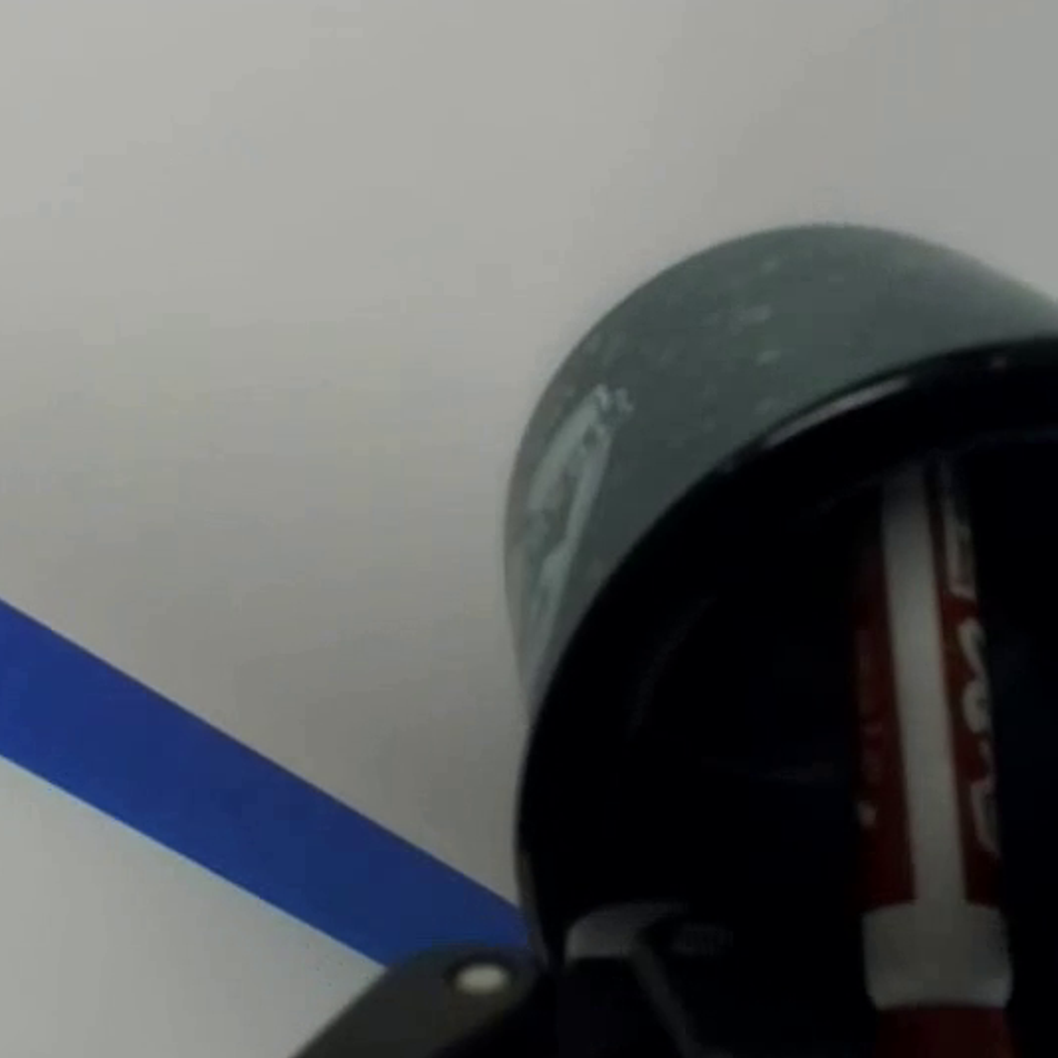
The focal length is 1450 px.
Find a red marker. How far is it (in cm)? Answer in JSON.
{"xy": [936, 751], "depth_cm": 17.0}
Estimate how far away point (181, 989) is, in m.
0.260
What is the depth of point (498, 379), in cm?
21.7
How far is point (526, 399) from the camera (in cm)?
21.9
